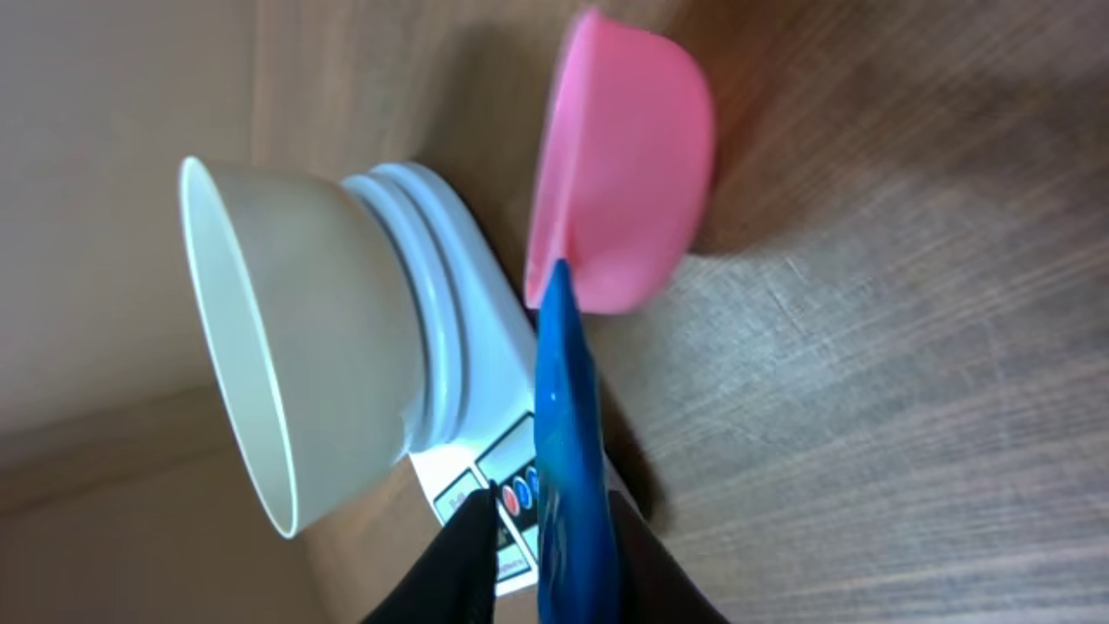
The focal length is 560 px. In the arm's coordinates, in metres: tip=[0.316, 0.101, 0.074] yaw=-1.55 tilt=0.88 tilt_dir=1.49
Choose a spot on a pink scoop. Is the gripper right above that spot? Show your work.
Pink scoop: pixel (626, 167)
Where the gripper would land: (805, 371)
Offset right in the picture ≈ -0.031 m
Offset up in the picture ≈ 0.052 m
Picture right, in the arm's axes = (cos(yaw), sin(yaw)) = (cos(-1.55), sin(-1.55)) = (0.021, -1.000)
Picture up, in the arm's axes = (-sin(yaw), cos(yaw)) = (1.000, 0.021)
Move = offset right × picture right + offset up × picture up = -0.031 × (0.021, -1.000) + 0.052 × (1.000, 0.021) = (0.051, 0.032) m
Target = tip + move = (0.316, 0.101) + (0.051, 0.032) = (0.367, 0.133) m
Length of the move = √(0.051² + 0.032²) = 0.060 m
Lined up (within 0.02 m)? 0.060 ≥ 0.02, so no
